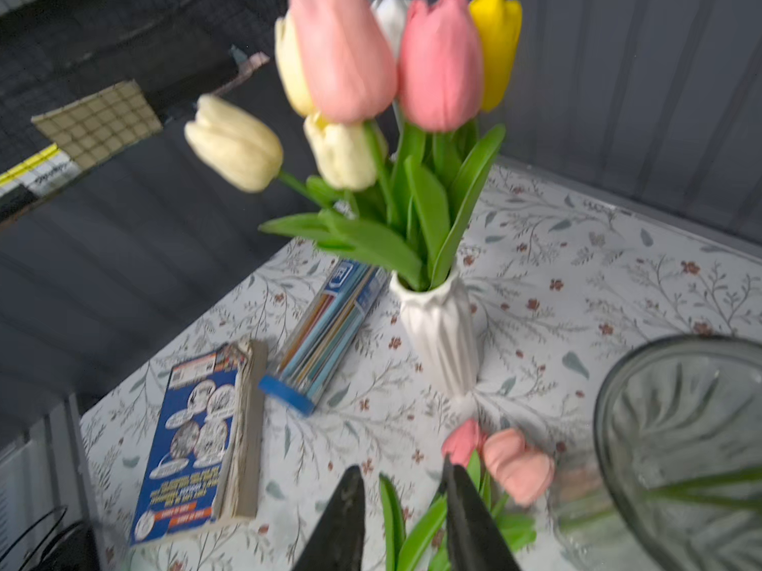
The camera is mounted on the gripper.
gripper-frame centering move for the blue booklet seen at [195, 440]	9.6 in to the left / 8.9 in down
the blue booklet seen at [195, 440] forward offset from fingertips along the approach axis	8.3 in
